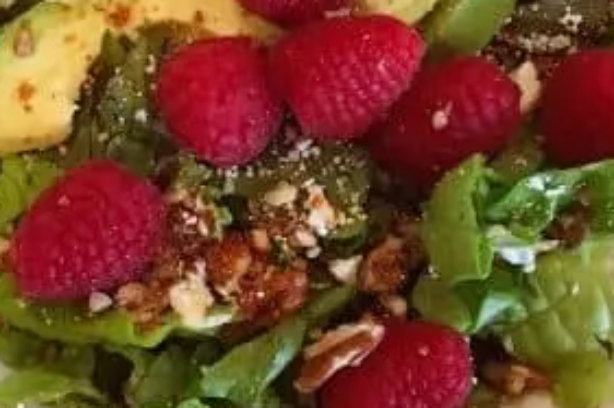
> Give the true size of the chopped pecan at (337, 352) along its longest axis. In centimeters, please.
1.7 centimetres
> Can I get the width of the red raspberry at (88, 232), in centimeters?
2.0 centimetres
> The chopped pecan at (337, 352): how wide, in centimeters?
0.6 centimetres
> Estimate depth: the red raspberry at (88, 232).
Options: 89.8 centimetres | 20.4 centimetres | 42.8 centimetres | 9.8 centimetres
42.8 centimetres
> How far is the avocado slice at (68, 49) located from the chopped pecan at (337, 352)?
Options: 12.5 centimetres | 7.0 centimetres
7.0 centimetres
